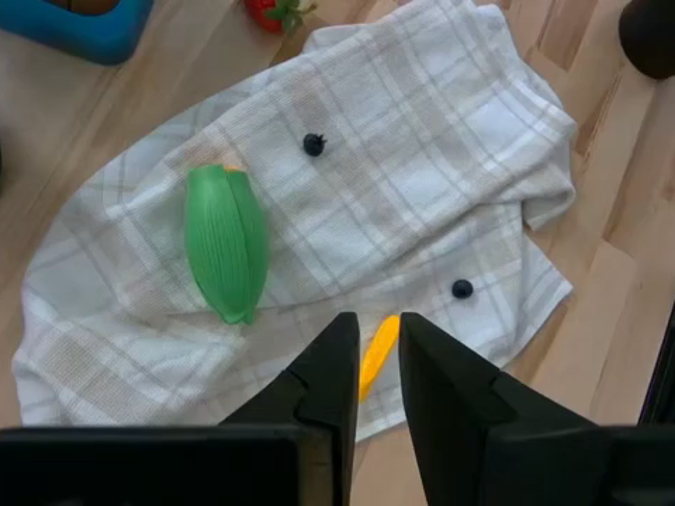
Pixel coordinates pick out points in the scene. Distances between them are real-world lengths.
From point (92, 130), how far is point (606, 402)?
43.9cm

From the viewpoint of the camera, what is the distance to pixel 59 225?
0.266 m

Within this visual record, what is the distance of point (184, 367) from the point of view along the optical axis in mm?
251

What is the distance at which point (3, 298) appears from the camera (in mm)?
265

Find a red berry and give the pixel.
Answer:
(274,11)

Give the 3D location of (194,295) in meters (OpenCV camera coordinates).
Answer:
(-0.083, 0.025, 0.267)

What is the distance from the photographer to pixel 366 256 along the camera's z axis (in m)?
0.310

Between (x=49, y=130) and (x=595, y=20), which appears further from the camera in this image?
(x=595, y=20)

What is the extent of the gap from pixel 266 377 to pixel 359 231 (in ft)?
0.377

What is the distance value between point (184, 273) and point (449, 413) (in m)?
0.224

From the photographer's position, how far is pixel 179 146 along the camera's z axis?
279 millimetres

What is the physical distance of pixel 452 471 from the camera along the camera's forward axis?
0.071 metres

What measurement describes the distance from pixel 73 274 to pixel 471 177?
273 millimetres

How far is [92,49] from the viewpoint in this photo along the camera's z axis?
0.880 ft

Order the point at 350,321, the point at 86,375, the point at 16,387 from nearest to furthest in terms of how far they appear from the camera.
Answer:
1. the point at 350,321
2. the point at 86,375
3. the point at 16,387

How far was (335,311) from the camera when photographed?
313mm

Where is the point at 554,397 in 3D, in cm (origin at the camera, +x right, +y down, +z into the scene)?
(17.4, 11.6, 36.0)

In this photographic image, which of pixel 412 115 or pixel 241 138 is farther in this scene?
pixel 412 115
